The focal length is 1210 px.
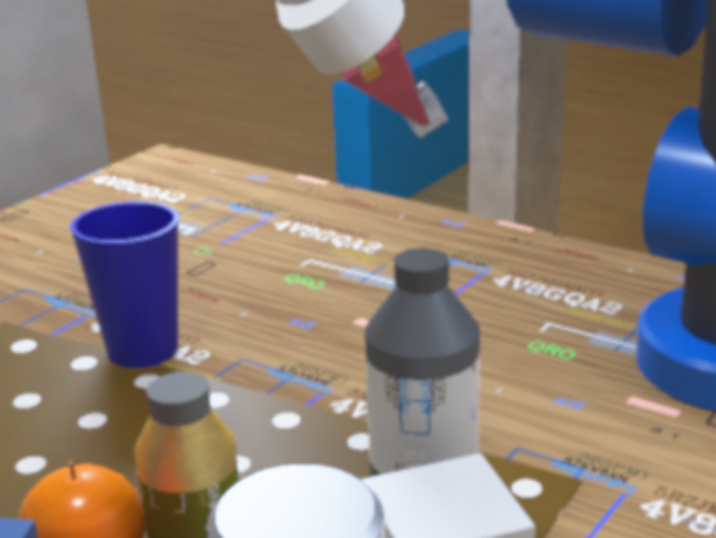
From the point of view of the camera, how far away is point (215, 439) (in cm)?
59.9

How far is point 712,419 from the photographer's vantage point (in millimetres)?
758

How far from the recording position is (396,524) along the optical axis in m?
0.596

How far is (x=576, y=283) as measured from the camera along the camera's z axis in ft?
3.095

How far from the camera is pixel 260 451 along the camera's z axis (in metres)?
0.743

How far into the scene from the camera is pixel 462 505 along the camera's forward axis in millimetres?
608
